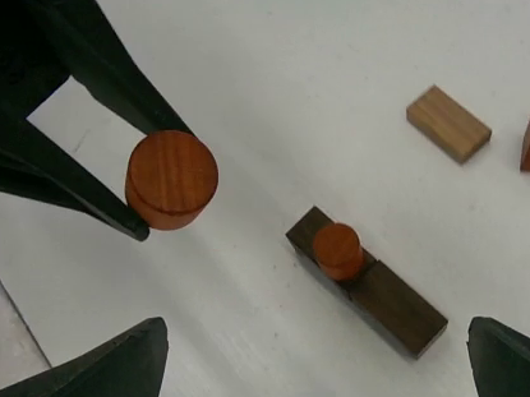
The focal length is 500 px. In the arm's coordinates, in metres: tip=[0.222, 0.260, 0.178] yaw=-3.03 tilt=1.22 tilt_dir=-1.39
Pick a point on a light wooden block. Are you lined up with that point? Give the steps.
Light wooden block: at (445, 121)
Spot straight below the gripper: (380, 380)
Error right in the picture ~ 0.054 m
Error up in the picture ~ 0.179 m
Picture right, in the arm's axes = (cos(yaw), sin(yaw)) = (cos(-3.03), sin(-3.03)) = (-0.994, -0.111)
Picture up, in the arm's axes = (-sin(yaw), cos(yaw)) = (0.111, -0.994)
Move = error right * picture right + error up * picture up = 0.054 * (-0.994, -0.111) + 0.179 * (0.111, -0.994) = (-0.034, -0.184) m
New position = tip + move = (0.222, 0.260) + (-0.034, -0.184) = (0.188, 0.076) m
Distance to move = sqrt((-0.034)**2 + (-0.184)**2) = 0.187 m
Lined up (within 0.02 m)? 0.187 >= 0.02, so no
